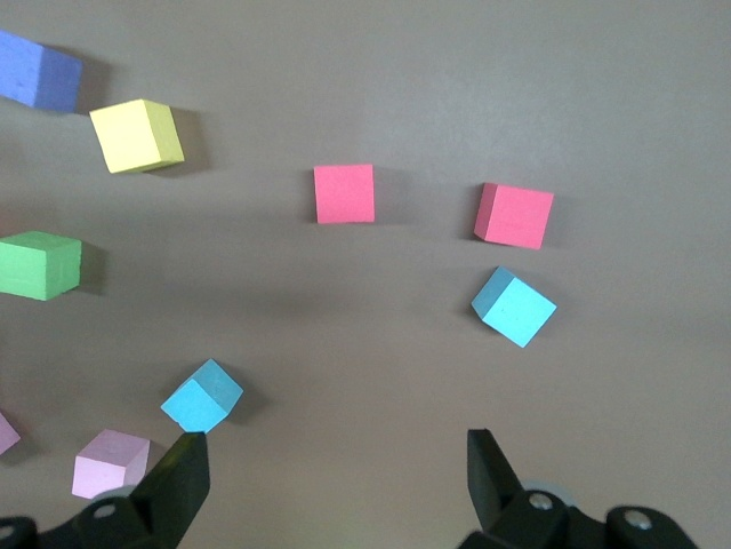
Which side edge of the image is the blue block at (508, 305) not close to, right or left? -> left
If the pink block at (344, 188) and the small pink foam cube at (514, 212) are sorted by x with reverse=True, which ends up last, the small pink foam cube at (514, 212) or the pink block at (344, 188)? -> the pink block
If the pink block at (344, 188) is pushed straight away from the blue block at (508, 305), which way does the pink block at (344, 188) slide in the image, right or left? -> left
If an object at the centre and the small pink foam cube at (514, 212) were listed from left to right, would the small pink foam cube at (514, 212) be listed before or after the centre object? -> after
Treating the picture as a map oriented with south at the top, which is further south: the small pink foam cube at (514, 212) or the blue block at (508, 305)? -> the small pink foam cube
